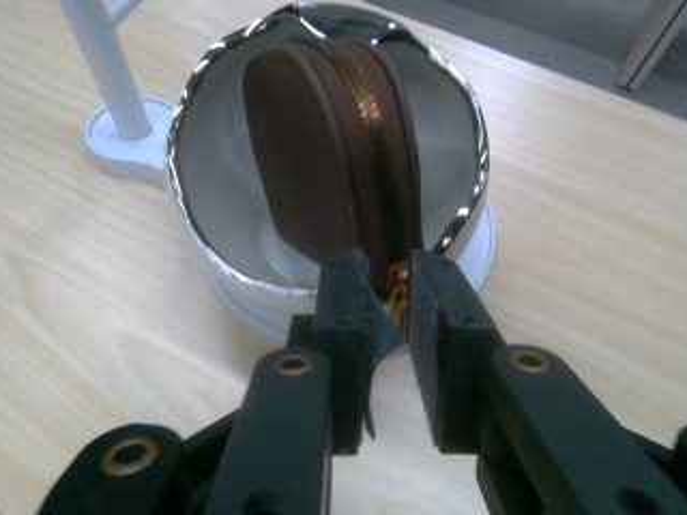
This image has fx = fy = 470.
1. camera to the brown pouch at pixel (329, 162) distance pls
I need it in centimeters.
14.6
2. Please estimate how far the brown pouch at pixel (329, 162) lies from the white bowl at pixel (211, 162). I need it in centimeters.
7.7
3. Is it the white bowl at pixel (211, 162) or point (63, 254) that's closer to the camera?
white bowl at pixel (211, 162)
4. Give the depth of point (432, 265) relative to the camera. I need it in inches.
3.8
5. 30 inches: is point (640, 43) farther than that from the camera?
Yes
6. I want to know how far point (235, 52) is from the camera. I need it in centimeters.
19.2
